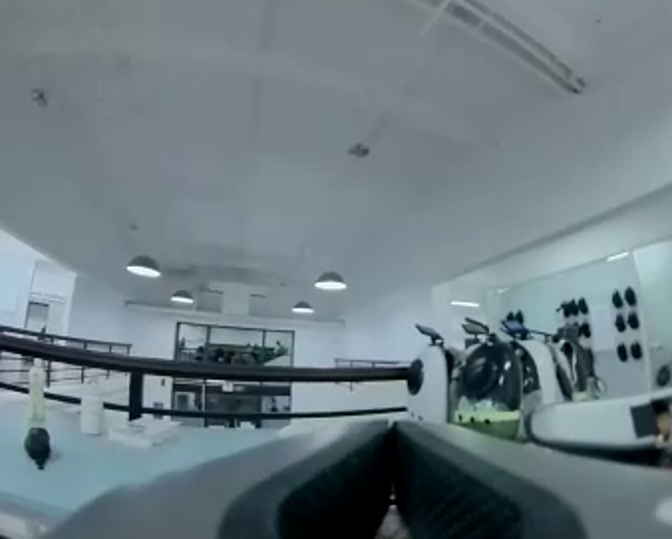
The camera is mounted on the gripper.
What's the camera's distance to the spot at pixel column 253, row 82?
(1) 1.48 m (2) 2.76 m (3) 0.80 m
(2) 2.76 m
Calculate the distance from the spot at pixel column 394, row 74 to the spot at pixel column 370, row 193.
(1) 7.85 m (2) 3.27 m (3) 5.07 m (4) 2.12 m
(4) 2.12 m
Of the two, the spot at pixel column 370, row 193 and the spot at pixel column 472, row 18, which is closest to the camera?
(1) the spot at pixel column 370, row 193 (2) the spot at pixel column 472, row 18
(2) the spot at pixel column 472, row 18
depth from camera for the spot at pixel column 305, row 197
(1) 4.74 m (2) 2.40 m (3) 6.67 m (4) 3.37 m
(1) 4.74 m
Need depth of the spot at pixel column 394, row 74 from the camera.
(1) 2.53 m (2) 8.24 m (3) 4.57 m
(1) 2.53 m
